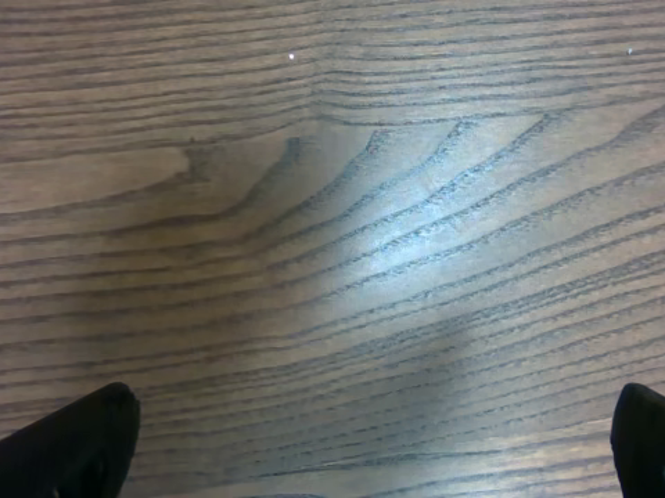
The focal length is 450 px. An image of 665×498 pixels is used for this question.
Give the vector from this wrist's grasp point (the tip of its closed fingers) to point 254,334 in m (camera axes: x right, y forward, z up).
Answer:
(-0.034, 0.070, 0.003)

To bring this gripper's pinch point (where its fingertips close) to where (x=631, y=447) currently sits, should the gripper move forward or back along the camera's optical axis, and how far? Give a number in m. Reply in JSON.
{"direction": "back", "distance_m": 0.018}

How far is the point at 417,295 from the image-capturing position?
6.46 inches

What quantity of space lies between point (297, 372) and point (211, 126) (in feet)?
0.31

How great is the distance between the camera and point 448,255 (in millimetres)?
163

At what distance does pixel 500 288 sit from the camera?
0.538ft

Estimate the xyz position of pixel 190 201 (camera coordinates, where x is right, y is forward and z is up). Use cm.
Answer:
(-5.0, 16.3, 1.7)

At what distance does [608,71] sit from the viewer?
16.1 centimetres

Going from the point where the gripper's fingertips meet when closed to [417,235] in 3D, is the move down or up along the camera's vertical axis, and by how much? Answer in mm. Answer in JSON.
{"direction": "up", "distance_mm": 39}

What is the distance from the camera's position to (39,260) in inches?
6.44

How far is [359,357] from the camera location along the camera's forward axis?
16.5 centimetres

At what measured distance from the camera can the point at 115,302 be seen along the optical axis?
0.16 metres

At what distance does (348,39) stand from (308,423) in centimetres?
14.0

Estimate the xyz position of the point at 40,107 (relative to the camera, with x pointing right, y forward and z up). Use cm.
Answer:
(-10.0, 16.2, 4.9)

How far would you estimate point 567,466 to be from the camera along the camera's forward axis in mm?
166

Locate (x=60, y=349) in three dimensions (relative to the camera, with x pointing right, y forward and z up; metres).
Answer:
(-0.095, 0.165, -0.035)

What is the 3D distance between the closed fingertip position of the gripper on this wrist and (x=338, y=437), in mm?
79

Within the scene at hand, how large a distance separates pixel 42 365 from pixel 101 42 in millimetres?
115

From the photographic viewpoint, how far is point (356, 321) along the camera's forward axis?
0.539 feet

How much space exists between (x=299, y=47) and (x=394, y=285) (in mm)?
92

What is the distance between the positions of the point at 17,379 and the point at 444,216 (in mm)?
162

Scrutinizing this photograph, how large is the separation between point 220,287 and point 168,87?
0.237 ft
